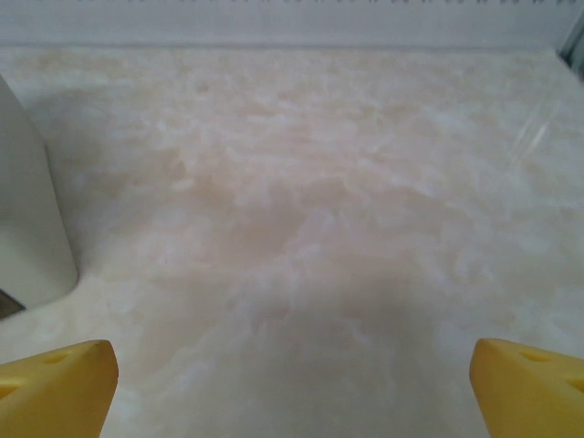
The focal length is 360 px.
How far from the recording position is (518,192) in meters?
0.258

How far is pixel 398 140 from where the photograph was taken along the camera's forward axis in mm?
296

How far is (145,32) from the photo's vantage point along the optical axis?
1.422 feet

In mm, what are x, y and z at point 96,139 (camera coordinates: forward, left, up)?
(300, 165, 71)

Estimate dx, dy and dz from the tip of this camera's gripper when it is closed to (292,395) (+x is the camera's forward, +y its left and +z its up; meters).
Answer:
(0.081, 0.000, -0.049)

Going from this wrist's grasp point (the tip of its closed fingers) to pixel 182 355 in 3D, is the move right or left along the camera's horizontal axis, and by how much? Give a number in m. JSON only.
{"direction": "left", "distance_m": 0.058}

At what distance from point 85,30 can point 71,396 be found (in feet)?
1.630

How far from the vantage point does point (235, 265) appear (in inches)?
8.70

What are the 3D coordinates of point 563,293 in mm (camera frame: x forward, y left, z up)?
(208, -159, -41)

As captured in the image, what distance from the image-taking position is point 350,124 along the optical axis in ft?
1.018

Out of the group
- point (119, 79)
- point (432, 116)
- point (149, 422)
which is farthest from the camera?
point (119, 79)

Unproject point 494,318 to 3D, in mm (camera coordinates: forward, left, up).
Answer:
(198, -112, -53)

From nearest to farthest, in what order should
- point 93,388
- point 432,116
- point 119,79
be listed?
point 93,388 → point 432,116 → point 119,79

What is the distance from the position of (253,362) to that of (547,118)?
12.77 inches

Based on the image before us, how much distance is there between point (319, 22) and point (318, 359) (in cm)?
38.5

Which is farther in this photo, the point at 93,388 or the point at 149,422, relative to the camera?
the point at 149,422

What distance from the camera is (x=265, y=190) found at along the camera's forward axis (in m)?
0.261

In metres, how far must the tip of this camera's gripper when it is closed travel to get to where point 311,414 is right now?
0.094

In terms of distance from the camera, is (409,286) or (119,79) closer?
(409,286)

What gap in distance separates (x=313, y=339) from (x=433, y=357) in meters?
0.063

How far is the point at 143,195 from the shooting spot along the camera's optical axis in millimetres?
258

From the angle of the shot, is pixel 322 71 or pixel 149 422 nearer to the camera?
pixel 149 422

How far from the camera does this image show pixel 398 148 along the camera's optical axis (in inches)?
11.41

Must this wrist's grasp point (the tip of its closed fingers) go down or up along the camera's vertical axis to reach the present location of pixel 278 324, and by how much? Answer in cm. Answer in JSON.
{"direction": "down", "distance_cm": 2.0}

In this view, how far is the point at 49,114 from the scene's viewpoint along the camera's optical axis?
0.322m

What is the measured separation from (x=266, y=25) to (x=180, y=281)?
343 mm

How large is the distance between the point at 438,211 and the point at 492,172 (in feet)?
0.209
